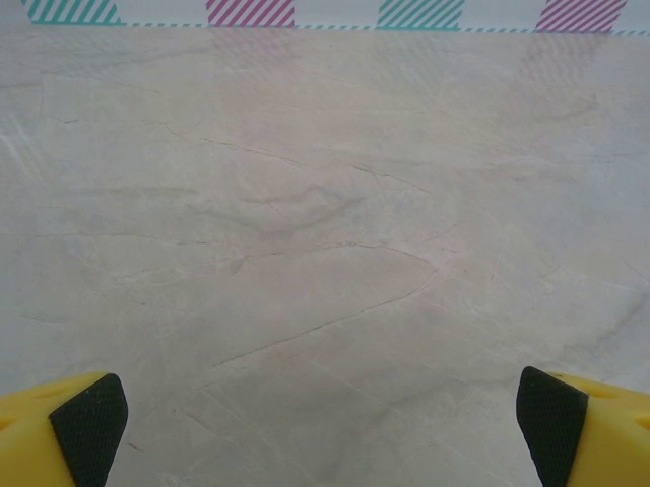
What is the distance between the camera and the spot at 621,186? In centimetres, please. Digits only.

25.6

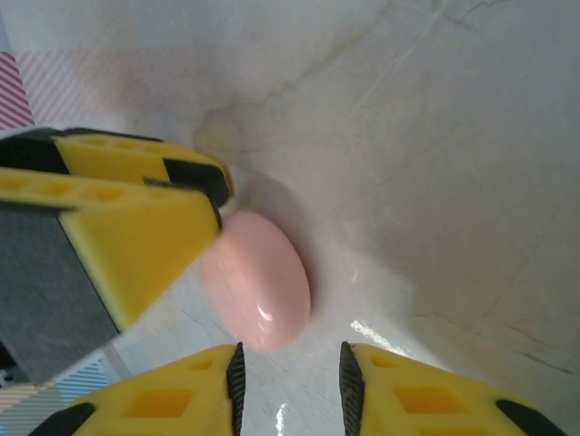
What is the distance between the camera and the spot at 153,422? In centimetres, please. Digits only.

5.7

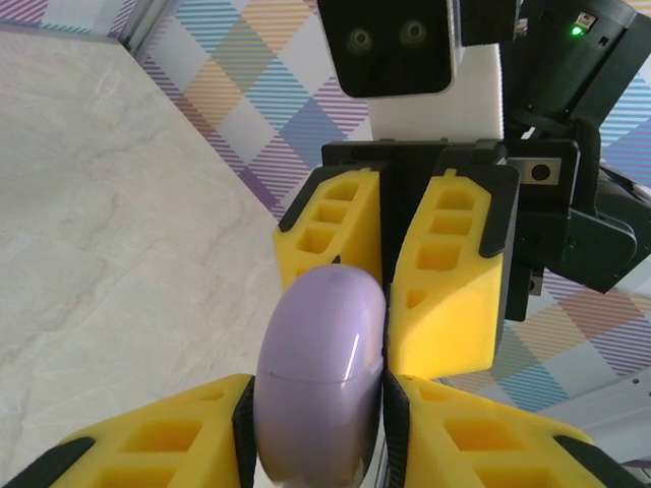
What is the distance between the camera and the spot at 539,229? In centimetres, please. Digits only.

14.2

